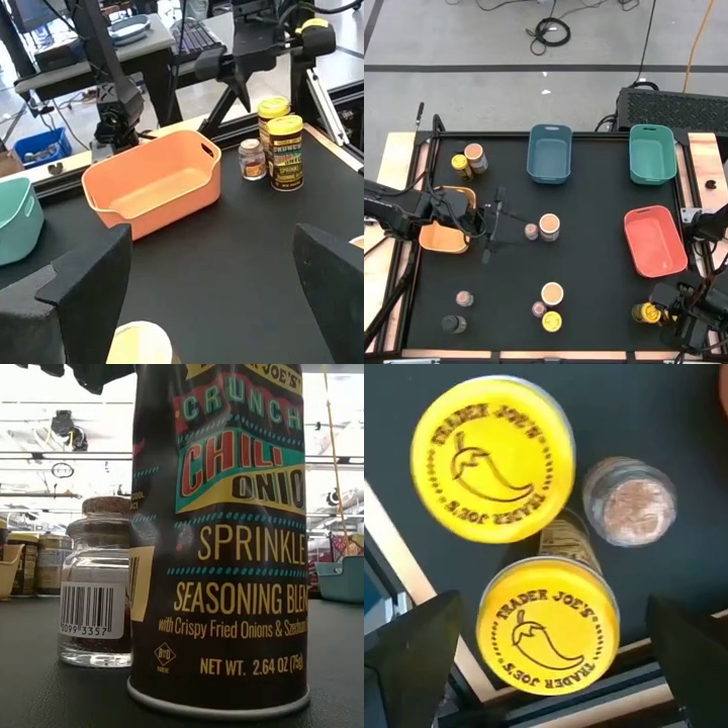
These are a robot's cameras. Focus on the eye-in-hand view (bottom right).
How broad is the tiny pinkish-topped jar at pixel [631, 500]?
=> 42 mm
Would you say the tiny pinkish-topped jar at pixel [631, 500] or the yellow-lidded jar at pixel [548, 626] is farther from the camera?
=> The tiny pinkish-topped jar
